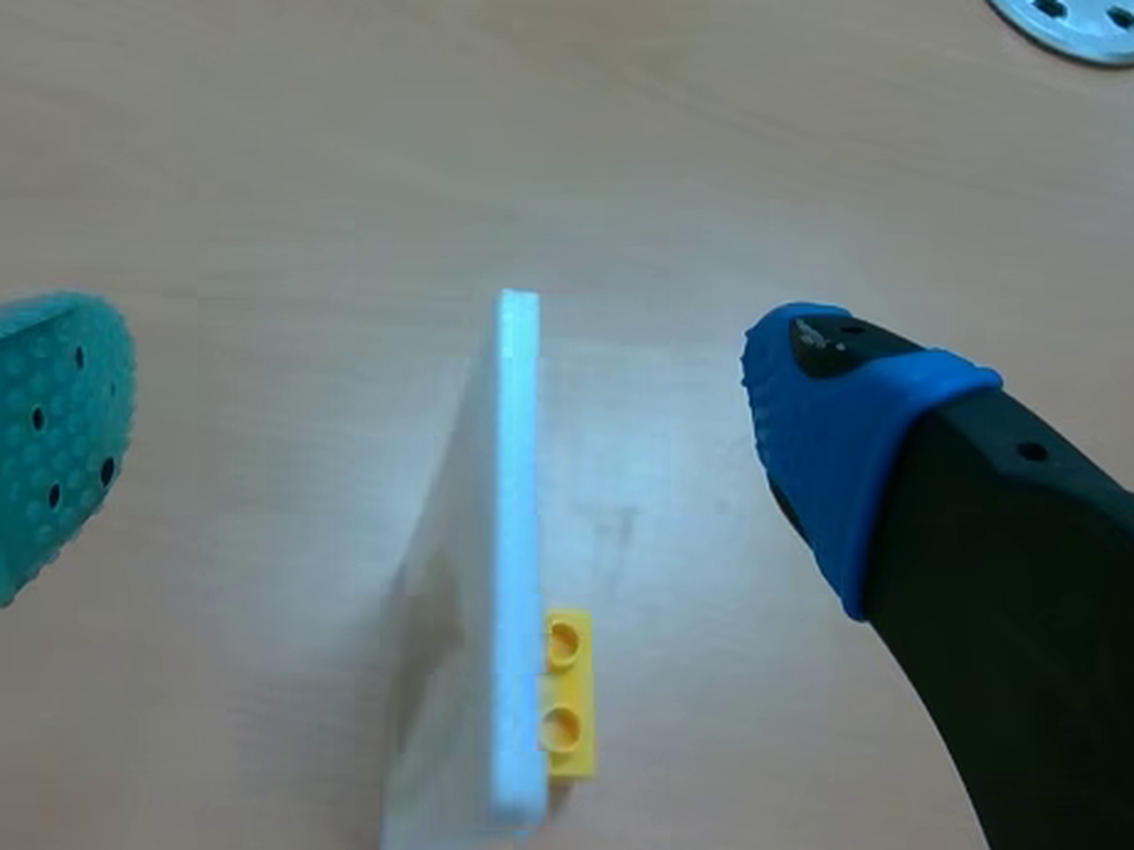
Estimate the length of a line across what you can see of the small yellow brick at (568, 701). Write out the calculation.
Actual size ≈ 3.4 cm
Edges: (568, 609), (568, 782)
Size in pixels = 782 − 609 = 173 px
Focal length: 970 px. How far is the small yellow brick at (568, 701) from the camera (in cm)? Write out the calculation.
Distance from the camera = focal length × actual size / size in pixels = 970 × 3.4 / 173 = 19.1 cm
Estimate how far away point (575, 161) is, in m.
0.293
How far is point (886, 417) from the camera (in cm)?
9.6
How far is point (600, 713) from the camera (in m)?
0.213
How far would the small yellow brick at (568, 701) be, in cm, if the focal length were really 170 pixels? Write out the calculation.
Distance from the camera = focal length × actual size / size in pixels = 170 × 3.4 / 173 = 3.3 cm
